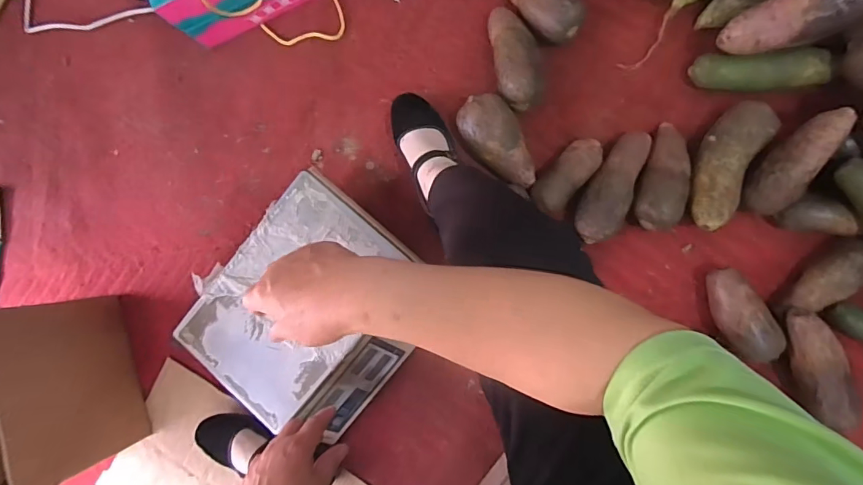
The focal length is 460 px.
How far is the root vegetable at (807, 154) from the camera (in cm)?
63.7
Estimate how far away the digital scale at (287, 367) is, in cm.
73.3
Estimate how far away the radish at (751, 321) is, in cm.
67.5
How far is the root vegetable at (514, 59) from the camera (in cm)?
71.9
